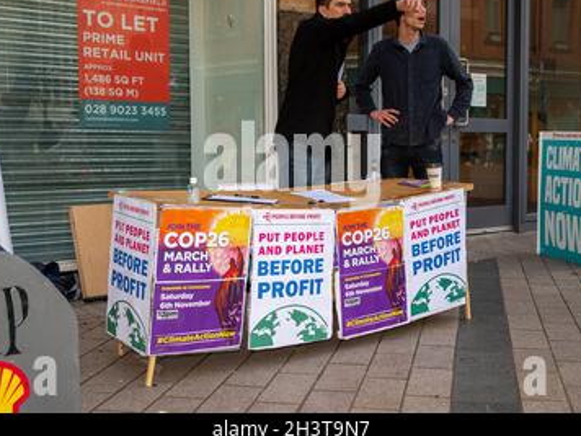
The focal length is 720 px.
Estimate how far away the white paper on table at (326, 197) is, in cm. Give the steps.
Endpoints: (292, 191), (352, 201)
Actual size ≈ 32.1 cm
Size in pixels = √((352 − 292)² + (201 − 191)²) = 61 px
Distance from the camera = focal length × actual size ÷ size in pixels = 720 × 32.1 ÷ 61 = 378.9 cm
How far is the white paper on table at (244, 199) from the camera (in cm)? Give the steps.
Endpoints: (203, 197), (277, 201)
Actual size ≈ 36.4 cm
Size in pixels = √((277 − 203)² + (201 − 197)²) = 74 px
Distance from the camera = focal length × actual size ÷ size in pixels = 720 × 36.4 ÷ 74 = 354.2 cm
